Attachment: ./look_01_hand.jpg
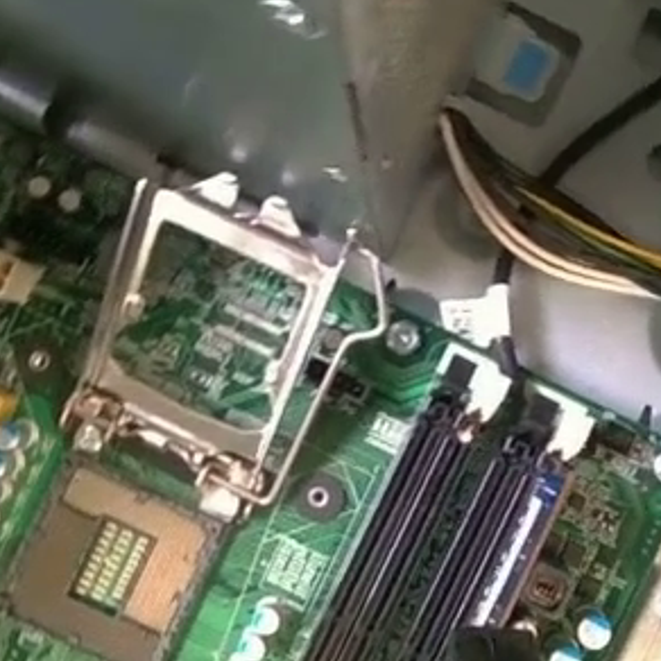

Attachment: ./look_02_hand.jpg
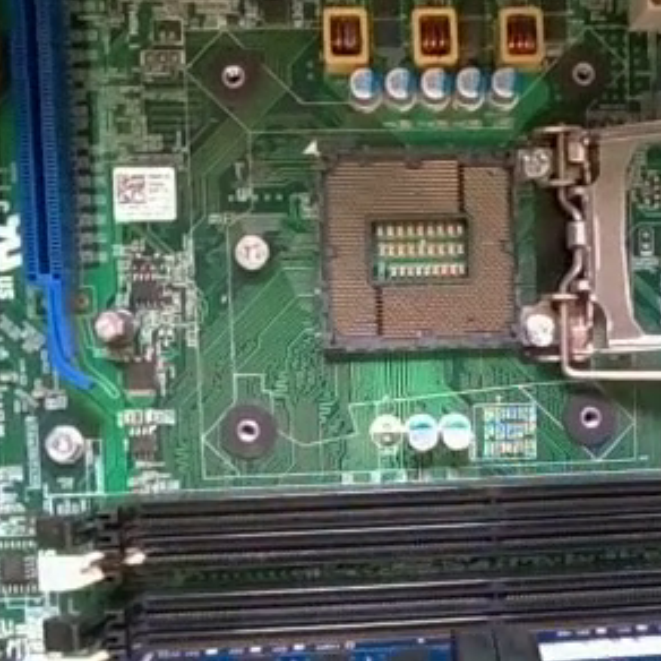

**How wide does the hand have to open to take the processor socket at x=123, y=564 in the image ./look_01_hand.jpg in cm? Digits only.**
4.0

